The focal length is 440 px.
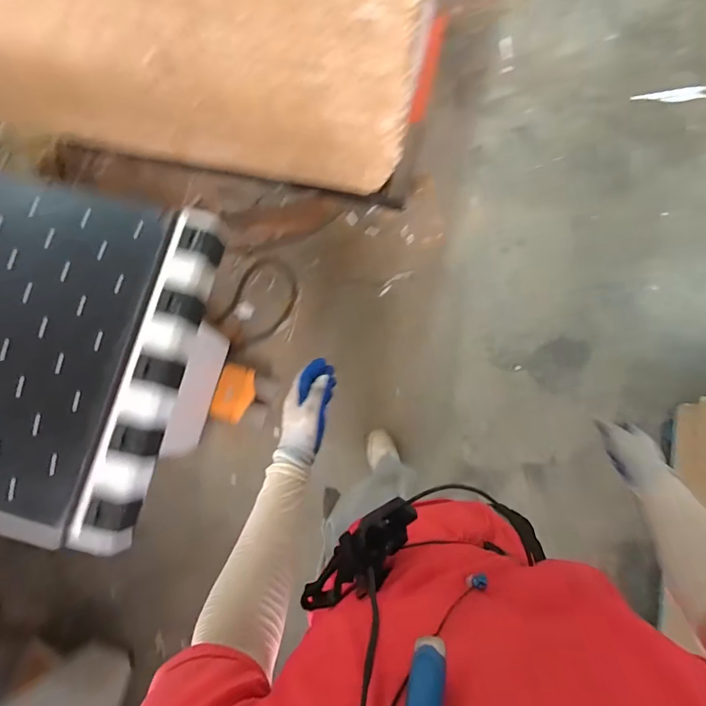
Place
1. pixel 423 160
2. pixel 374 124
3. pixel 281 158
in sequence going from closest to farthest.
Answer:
1. pixel 374 124
2. pixel 281 158
3. pixel 423 160

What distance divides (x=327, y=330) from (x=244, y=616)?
4.516 ft

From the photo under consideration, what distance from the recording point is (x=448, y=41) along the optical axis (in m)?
1.845

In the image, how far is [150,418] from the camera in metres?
0.692

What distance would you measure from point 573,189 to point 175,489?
5.920 feet

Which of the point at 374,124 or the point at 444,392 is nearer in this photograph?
the point at 374,124

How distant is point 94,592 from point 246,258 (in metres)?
1.395

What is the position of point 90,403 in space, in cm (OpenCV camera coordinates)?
(-41.4, 8.0, 68.7)

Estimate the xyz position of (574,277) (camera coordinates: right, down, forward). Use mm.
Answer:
(828, -281, 1627)

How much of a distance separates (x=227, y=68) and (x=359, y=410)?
1240mm

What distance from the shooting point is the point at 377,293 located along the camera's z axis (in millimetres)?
1762

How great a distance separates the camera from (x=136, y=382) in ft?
2.268

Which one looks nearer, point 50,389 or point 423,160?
point 50,389

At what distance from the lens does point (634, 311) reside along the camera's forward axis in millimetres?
1617

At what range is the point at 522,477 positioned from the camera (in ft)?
5.153

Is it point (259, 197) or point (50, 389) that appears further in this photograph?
point (259, 197)

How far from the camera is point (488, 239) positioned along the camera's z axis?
174.0cm

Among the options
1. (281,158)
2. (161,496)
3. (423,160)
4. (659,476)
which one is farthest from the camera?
(423,160)

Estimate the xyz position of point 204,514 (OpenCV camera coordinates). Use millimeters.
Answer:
(-544, 590, 1590)

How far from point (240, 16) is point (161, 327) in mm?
605

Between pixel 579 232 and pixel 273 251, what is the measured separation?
1.169 metres

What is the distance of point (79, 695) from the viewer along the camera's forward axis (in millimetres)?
1186

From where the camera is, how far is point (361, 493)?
32.28 inches
